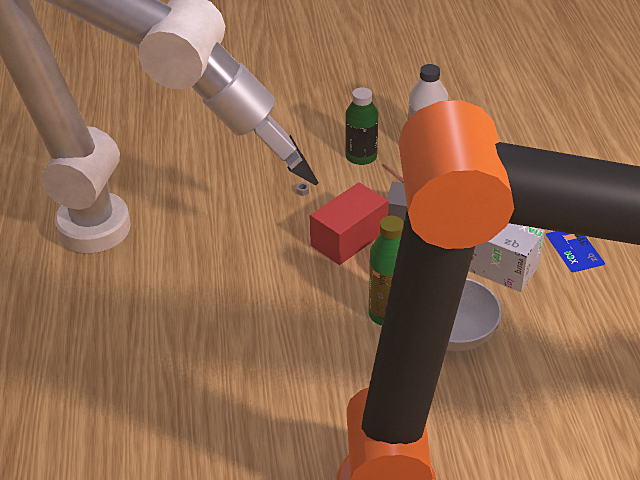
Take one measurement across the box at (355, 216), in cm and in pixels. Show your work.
Real span ≈ 12.5 cm
Opposite edges: (314, 247), (383, 197)
Span in pixels = √((383 − 314)² + (247 − 197)²) = 85 px
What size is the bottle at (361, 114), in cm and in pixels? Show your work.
Real span ≈ 12.7 cm
Opposite edges: (361, 87), (361, 164)
Span in pixels = 164 − 87 = 77 px
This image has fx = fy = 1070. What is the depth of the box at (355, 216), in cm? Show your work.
Depth = focal length × real span / span in pixels = 1070 × 12.5 / 85 = 157.4 cm
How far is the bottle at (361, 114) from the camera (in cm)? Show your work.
Depth = focal length × real span / span in pixels = 1070 × 12.7 / 77 = 176.5 cm
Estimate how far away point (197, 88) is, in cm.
132.9
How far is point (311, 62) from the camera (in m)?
1.925
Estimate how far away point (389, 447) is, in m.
1.130
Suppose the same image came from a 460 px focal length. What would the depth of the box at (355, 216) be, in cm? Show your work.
Depth = focal length × real span / span in pixels = 460 × 12.5 / 85 = 67.6 cm
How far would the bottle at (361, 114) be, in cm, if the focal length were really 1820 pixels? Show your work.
Depth = focal length × real span / span in pixels = 1820 × 12.7 / 77 = 300.2 cm
